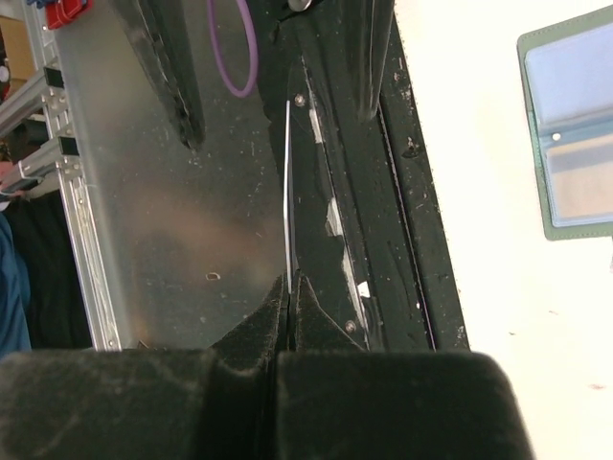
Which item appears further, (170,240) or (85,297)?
(85,297)

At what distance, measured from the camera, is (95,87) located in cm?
57.6

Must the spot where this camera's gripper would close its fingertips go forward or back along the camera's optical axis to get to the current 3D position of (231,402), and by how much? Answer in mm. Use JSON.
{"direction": "back", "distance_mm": 102}

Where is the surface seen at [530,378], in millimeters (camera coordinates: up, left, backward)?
(-121, -183, -308)

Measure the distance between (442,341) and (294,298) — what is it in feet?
0.91

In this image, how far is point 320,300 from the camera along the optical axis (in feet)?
1.33

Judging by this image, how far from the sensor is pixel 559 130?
10.79 inches

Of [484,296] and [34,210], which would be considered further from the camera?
[34,210]

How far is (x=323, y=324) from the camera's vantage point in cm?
9.3

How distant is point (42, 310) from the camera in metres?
0.82

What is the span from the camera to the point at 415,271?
35.1cm

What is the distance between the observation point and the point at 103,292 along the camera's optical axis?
622 millimetres

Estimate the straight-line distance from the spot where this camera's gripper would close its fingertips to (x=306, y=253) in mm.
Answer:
259

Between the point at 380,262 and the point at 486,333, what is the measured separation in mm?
111

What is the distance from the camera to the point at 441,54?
12.47 inches

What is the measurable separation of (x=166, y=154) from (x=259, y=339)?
1.573 feet

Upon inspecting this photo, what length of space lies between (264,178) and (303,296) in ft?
1.06

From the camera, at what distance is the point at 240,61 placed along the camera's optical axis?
16.74 inches

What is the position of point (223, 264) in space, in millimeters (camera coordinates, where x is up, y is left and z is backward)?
(-41, 108, -474)

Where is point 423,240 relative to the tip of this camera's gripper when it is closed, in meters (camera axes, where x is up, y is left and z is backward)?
(0.012, -0.111, -0.195)

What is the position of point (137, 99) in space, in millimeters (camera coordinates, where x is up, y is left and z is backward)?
(188, 243, -528)

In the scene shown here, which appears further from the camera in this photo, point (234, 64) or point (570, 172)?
point (234, 64)

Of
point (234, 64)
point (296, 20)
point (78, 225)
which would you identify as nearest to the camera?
point (296, 20)

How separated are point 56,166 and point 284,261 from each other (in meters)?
0.48

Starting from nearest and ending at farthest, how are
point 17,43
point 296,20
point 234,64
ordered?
1. point 296,20
2. point 234,64
3. point 17,43

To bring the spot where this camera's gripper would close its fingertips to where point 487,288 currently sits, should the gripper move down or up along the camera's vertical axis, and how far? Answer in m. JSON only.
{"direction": "down", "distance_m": 0.029}

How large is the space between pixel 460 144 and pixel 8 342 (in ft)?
3.11
